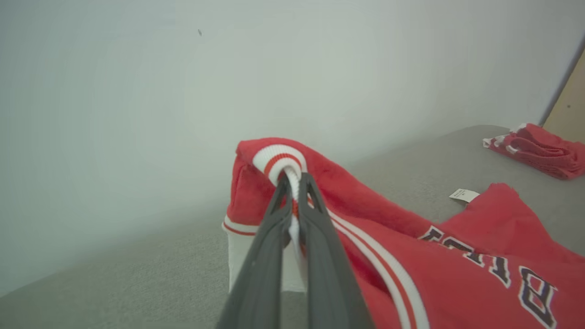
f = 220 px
Distance from camera to the point at [128, 167]: does it exceed 20 cm? Yes or no?
yes
Guess how far the point at [65, 79] is from the lens.
30.1 cm
Does the point at [102, 20] sit beyond the 20 cm mark from the camera? Yes or no?
yes
quick q: the point at [446, 158] under 78 cm from the cam? Yes or no?
yes
Distance between the point at [478, 119] and the point at [102, 20] please
106.0 cm
